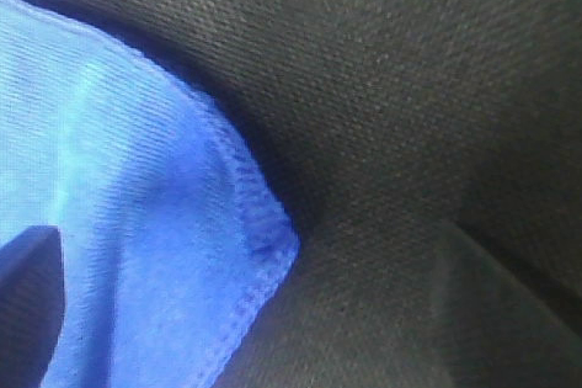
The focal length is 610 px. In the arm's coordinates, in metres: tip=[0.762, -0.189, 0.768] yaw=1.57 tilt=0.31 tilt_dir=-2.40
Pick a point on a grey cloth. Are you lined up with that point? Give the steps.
Grey cloth: at (405, 10)
Spot straight below the gripper: (248, 264)
Gap right in the picture: about 0.028 m
Gap up in the picture: about 0.050 m
Picture right, in the arm's axes = (cos(yaw), sin(yaw)) = (cos(1.57), sin(1.57)) = (0.001, 1.000)
Picture up, in the arm's axes = (-sin(yaw), cos(yaw)) = (-1.000, 0.001)
Move = gap right * picture right + gap up * picture up = 0.028 * (0.001, 1.000) + 0.050 * (-1.000, 0.001) = (-0.050, 0.028) m
New position = tip + move = (0.762, -0.189) + (-0.050, 0.028) = (0.712, -0.161) m
Length of the move = sqrt((-0.050)^2 + 0.028^2) = 0.057 m
Lined up (within 0.02 m)? 0.057 >= 0.02, so no
